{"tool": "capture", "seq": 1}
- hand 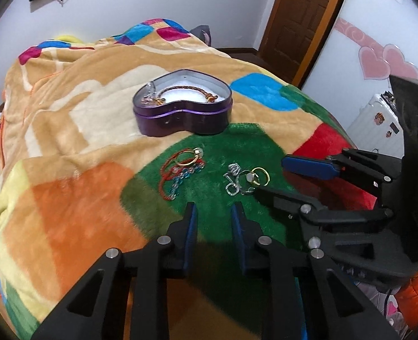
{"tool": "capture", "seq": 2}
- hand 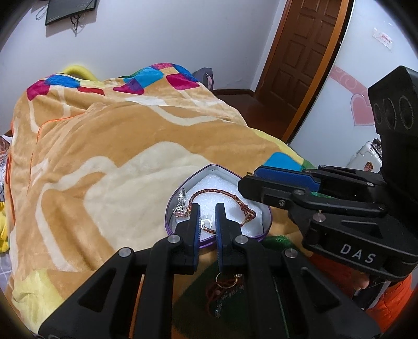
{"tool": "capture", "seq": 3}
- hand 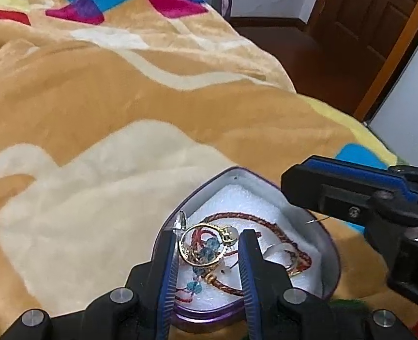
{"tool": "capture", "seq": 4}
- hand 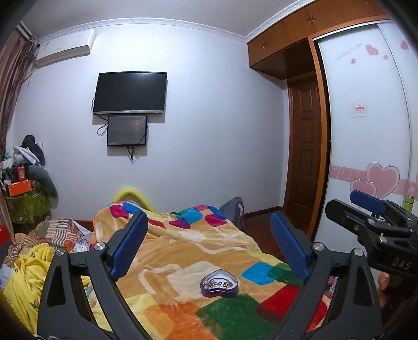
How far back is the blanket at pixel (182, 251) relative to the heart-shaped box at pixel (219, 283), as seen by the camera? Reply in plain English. It's 14.6 centimetres deeper.
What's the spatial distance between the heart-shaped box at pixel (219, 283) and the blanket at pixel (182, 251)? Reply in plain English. That's roughly 19.2 centimetres.
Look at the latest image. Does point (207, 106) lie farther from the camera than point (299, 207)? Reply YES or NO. NO.
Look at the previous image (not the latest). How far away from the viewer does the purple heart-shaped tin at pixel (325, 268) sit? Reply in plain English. The purple heart-shaped tin at pixel (325, 268) sits about 14.9 centimetres away.
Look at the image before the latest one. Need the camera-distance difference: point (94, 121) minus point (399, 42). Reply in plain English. Something like -66.2 centimetres.
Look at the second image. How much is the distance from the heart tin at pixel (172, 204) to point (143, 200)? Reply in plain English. I get 4.8 centimetres.
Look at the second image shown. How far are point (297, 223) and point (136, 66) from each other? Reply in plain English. Just about 144.3 centimetres.
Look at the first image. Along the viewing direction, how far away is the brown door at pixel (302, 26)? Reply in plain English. Estimated at 110.0 centimetres.
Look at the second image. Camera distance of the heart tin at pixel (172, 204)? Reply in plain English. It's 14.5 centimetres away.
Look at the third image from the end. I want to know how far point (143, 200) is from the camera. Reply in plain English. It's 17.0 centimetres away.
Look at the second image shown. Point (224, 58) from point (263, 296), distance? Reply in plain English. That's roughly 186.3 centimetres.
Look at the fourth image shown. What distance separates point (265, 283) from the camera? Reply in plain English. 34.8 centimetres, roughly.
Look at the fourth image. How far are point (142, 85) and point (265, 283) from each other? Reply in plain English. Estimated: 169.8 centimetres.
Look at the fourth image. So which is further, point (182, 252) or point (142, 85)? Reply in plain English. I'd go with point (142, 85).
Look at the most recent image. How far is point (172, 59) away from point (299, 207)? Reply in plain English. Approximately 245.7 centimetres.
